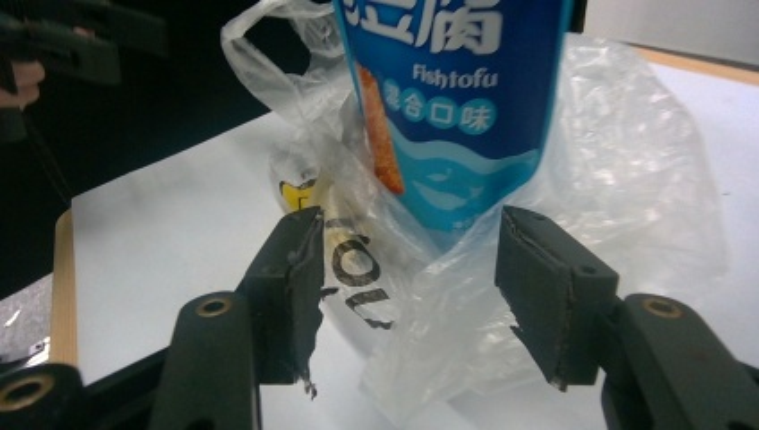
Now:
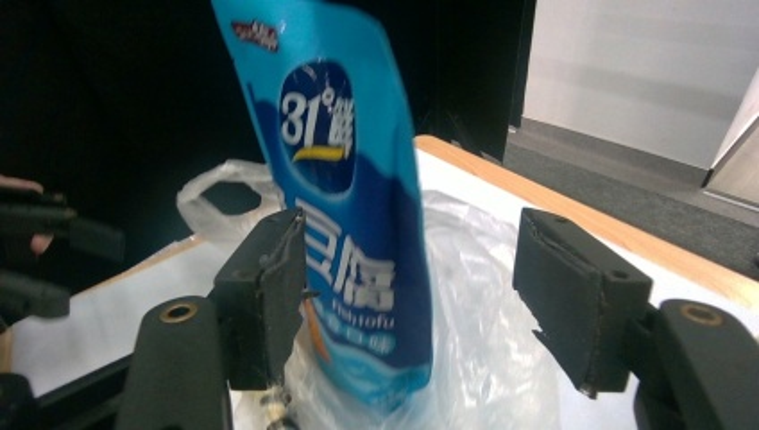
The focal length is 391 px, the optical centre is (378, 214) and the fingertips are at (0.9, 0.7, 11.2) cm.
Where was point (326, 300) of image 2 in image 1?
[404, 71]
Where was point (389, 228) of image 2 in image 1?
out of view
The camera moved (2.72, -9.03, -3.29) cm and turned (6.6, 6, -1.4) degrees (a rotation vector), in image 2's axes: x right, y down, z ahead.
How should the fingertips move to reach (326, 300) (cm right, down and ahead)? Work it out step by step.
Same point in image 1: (404, 71)
Lens distortion: small
With the camera's turn undone = (404, 71) rotated by (-6.6, -6, 1.4) degrees = (366, 121)
Parallax in y = 121 - 300 = -179 px
Pixels from centre = 121 - 214 = -93 px
Depth = (focal length * move down - pixels from centre * move ahead) / parallax = (391 * (-9.03) - (-93) * (-3.29)) / (-179) = (-3530.73 - 305.97) / (-179) = -3836.7 / (-179) = 21.4 cm
Right of the camera = (x - centre x) * depth / focal length = (326 - 378) * 21.4 / 391 = -2.8 cm
Down from the camera = (y - centre y) * depth / focal length = (300 - 214) * 21.4 / 391 = 4.7 cm
Offset = (right, down, depth) - fingertips = (-2.8, 4.7, 21.4) - (0.9, 0.7, 11.2) = (-3.7, 4.0, 10.2) cm
Between the fingers? no
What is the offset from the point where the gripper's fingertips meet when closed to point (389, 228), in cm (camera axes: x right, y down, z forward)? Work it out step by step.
Same point in image 1: out of view, so can't triangulate
Depth by eye ≈ 17.8 cm
Right of the camera = (x - centre x) * depth / focal length = (389 - 378) * 17.8 / 391 = 0.5 cm
Down from the camera = (y - centre y) * depth / focal length = (228 - 214) * 17.8 / 391 = 0.6 cm
Offset = (right, down, depth) - fingertips = (0.5, 0.6, 17.8) - (0.9, 0.7, 11.2) = (-0.4, -0.1, 6.6) cm
Between the fingers? no
